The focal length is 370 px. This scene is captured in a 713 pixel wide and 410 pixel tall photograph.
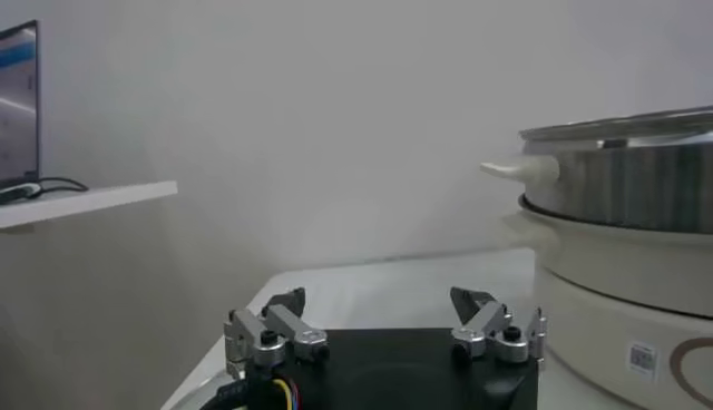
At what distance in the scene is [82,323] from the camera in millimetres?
792

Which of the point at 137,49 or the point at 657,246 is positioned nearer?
the point at 657,246

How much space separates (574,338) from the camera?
295mm

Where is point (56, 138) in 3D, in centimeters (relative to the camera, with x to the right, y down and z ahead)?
(-60.5, -13.9, 72.1)

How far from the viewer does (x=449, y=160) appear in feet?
2.197

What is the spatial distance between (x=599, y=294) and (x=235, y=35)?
0.674 metres

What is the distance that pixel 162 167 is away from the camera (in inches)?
28.07

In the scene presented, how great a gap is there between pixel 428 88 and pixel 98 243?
731mm

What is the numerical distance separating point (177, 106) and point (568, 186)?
0.675m

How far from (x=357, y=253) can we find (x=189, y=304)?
14.64 inches

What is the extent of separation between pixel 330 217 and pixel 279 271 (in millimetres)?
153

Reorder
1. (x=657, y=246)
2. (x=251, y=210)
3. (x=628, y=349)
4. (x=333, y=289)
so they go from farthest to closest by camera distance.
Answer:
(x=251, y=210) → (x=333, y=289) → (x=628, y=349) → (x=657, y=246)

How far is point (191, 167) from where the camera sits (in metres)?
0.708

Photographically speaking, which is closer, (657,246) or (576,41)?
(657,246)

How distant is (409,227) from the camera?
27.45 inches

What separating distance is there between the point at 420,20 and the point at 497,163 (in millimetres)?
415

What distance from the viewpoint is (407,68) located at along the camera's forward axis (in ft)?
2.117

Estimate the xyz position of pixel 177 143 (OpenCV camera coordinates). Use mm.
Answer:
(-352, -126, 702)

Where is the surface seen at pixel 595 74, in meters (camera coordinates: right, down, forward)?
(0.406, -0.231, 0.624)

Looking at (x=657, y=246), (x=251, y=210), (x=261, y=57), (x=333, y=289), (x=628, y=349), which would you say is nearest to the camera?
(x=657, y=246)

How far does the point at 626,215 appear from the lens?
0.798 ft

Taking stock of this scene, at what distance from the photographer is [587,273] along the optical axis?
0.278 m

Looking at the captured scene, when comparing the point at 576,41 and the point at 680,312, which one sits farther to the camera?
the point at 576,41
